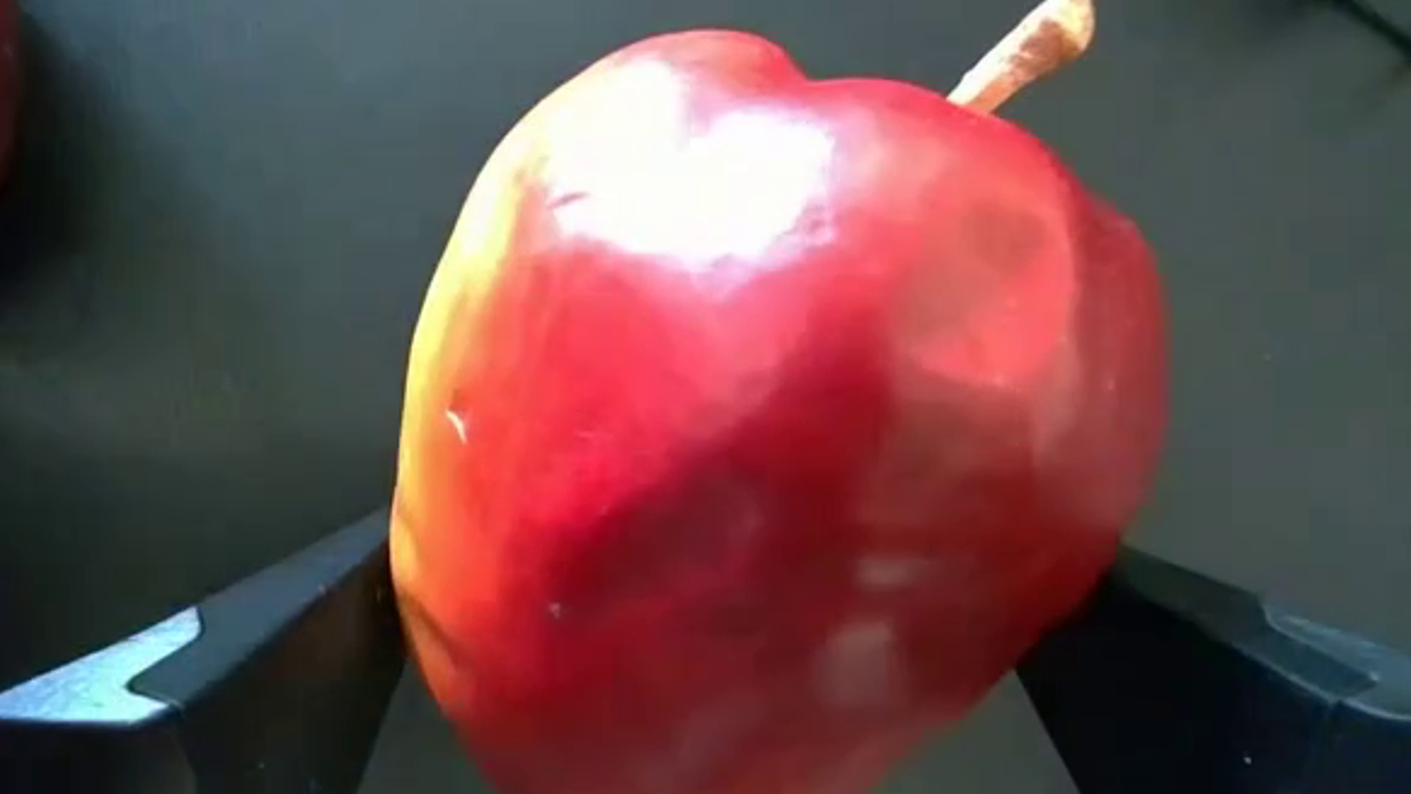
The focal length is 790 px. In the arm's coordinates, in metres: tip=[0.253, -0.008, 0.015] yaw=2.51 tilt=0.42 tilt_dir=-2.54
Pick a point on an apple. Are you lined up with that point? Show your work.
Apple: pixel (758, 432)
Going straight down, the gripper lands at: (724, 545)
Error right in the image ≈ -0.010 m, ignoring height (the point only appears right of the landing spot because of the viewpoint)
Error up in the image ≈ 0.015 m
Image right, in the arm's axes = (cos(yaw), sin(yaw)) = (cos(2.51), sin(2.51)) = (-0.807, 0.590)
Image up, in the arm's axes = (-sin(yaw), cos(yaw)) = (-0.590, -0.807)
Move = error right · image right + error up · image up = -0.010 · (-0.807, 0.590) + 0.015 · (-0.590, -0.807) = (-0.001, -0.018) m
Goal = tip + move = (0.253, -0.008) + (-0.001, -0.018) = (0.252, -0.026) m
Length of the move = √((-0.001)² + (-0.018)²) = 0.018 m
Lined up (within 0.02 m)? 0.018 < 0.02, so yes
